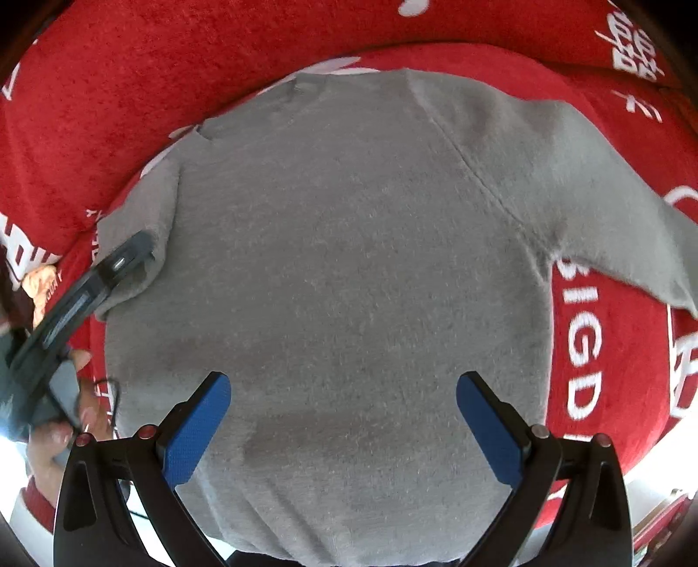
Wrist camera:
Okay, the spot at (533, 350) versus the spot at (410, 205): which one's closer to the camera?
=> spot at (533, 350)
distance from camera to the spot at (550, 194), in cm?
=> 14.8
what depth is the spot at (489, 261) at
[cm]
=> 16.0
